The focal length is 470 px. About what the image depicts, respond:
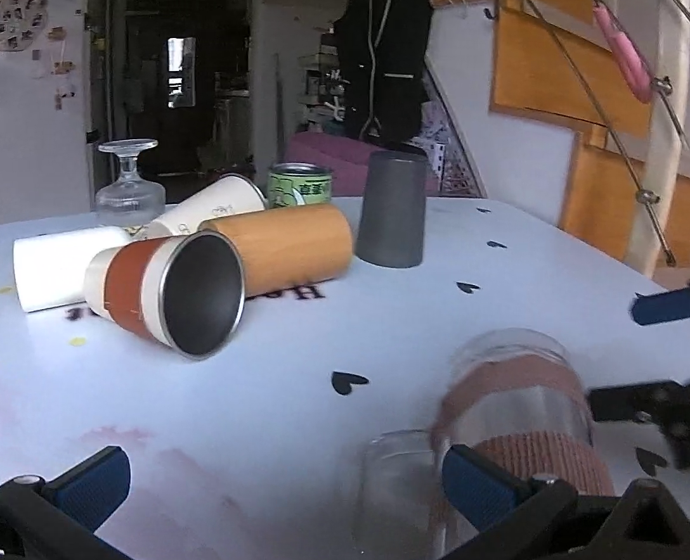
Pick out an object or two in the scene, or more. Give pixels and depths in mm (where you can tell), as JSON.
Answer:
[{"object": "white table", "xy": [224, 417], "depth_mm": 249}, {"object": "glass cup", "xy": [510, 430]}]

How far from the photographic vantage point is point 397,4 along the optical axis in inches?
41.72

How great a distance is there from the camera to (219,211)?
43.2cm

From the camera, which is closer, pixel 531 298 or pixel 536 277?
pixel 531 298

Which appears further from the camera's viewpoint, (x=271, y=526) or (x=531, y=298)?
(x=531, y=298)

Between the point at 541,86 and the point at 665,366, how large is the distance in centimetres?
71.7

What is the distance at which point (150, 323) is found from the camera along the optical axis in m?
0.27

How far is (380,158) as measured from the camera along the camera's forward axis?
46.4 centimetres

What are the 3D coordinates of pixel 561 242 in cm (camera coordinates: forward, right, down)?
(66.8, 33.0, -6.4)

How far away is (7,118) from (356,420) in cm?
290.6

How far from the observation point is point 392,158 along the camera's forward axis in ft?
1.52

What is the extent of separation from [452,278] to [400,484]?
0.962 ft

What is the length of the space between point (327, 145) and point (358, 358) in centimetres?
115.4

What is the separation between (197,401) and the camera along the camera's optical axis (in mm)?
259

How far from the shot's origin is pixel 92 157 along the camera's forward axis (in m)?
2.59

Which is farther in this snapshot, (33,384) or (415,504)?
(33,384)

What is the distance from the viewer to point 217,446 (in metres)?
0.23

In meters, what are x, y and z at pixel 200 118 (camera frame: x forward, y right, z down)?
(4.273, -1.354, -1.608)
